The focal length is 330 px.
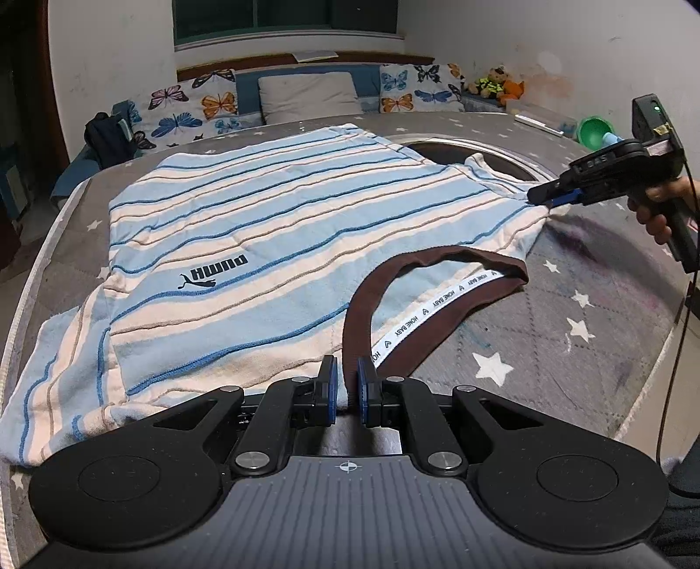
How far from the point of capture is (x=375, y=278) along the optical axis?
8.62 inches

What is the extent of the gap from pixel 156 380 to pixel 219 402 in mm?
90

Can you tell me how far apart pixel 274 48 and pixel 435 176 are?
8.028ft

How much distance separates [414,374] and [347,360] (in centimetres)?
3.7

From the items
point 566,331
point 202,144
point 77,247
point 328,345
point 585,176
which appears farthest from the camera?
point 202,144

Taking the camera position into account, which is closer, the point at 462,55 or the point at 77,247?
the point at 77,247

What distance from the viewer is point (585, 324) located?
199 mm

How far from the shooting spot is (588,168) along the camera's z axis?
233 millimetres

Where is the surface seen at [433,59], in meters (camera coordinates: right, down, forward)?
(0.742, -1.976, 2.265)

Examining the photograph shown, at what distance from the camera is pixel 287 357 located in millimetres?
165

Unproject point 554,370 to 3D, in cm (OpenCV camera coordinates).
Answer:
(12.8, 5.1, 17.1)

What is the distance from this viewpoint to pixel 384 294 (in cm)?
20.7

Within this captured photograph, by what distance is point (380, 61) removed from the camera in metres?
2.04

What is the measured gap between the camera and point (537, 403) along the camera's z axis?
0.15 m

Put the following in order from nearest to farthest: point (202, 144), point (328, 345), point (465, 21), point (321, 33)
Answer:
point (328, 345)
point (202, 144)
point (465, 21)
point (321, 33)

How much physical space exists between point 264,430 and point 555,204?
0.35 metres

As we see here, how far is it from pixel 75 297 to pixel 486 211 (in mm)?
398

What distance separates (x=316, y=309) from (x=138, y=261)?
0.17 meters

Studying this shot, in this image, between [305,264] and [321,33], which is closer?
[305,264]

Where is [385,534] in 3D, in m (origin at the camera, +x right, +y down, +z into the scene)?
(0.006, 0.040, 0.042)

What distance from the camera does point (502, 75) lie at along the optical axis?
175.0 centimetres

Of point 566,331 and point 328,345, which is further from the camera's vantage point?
point 566,331

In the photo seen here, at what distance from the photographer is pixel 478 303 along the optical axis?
8.12 inches
